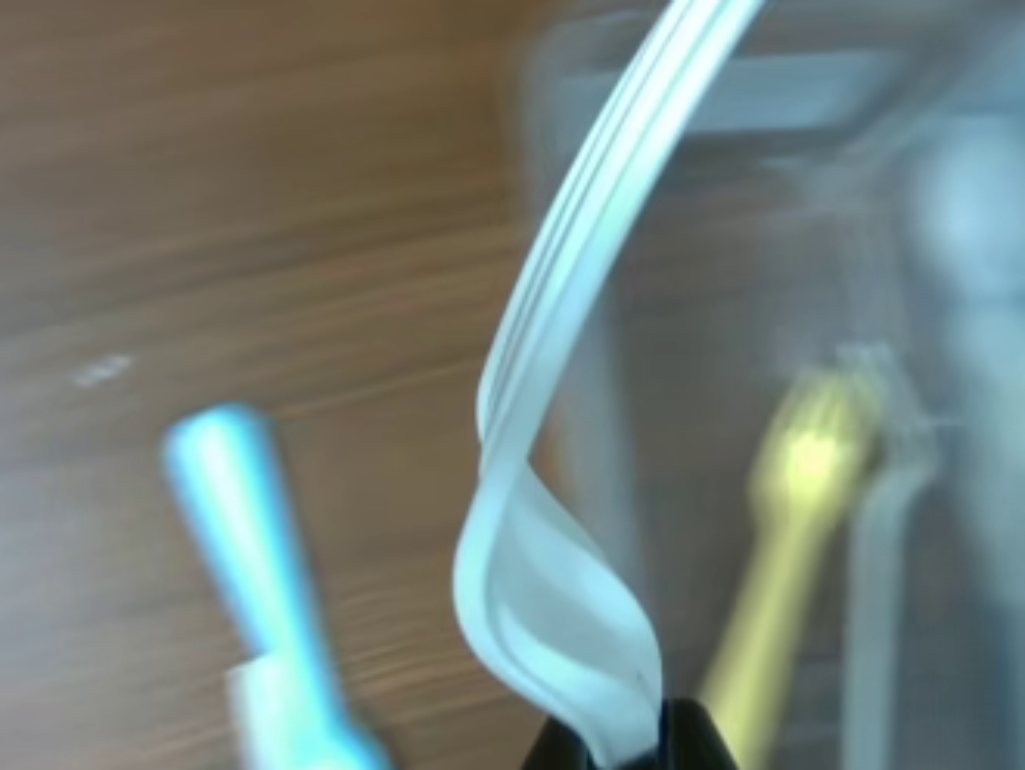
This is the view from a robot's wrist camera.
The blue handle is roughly 0.03 meters across.
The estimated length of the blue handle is 0.10 meters.
